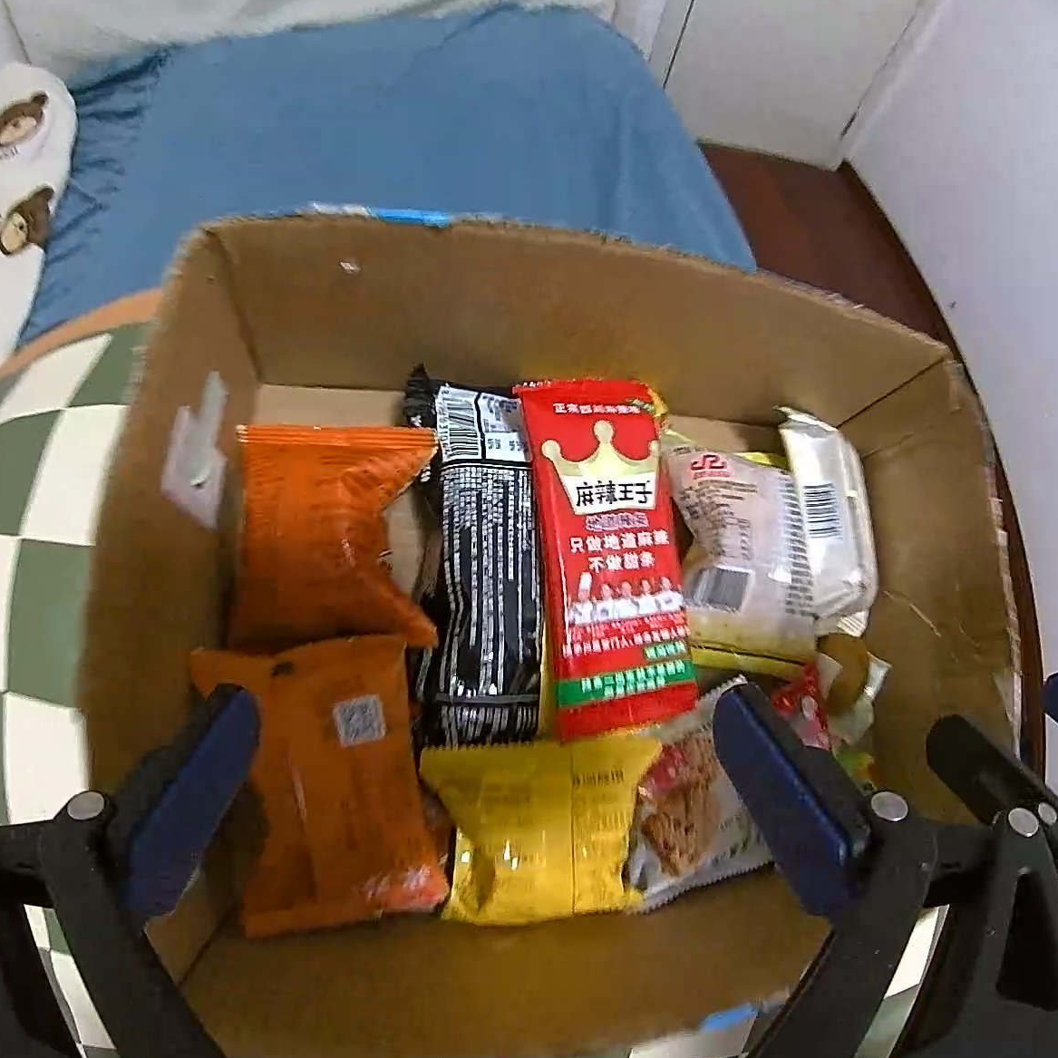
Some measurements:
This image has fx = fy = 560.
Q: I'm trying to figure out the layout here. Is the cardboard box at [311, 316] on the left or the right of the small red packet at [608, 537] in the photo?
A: left
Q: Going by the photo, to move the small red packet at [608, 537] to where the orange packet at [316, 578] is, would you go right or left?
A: left
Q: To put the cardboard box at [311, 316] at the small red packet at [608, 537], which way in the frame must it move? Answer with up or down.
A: down
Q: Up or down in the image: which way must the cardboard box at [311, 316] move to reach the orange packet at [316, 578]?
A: down
